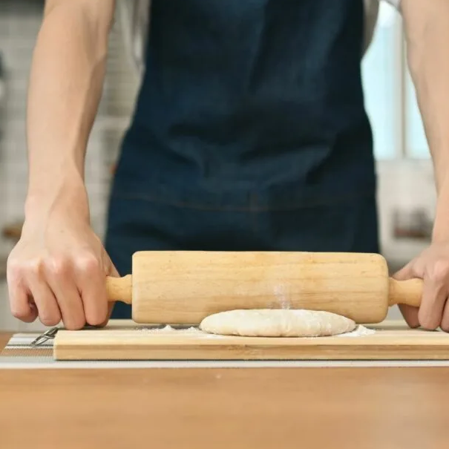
Between the spot at <59, 223> and the spot at <410, 15>, which is at greater depth? The spot at <410, 15>, by depth.
distance camera the raw dough
(Unit: metres) Roughly 1.26 meters.
Roughly how far is the raw dough seen at <277, 323> from the wooden cutting board seen at <249, 347> in the actual scene? (Unit: metres) Around 0.05 meters, point to point.
How far is the wooden cutting board from where the picture was taken? (Unit: metres) 1.23 meters, roughly.
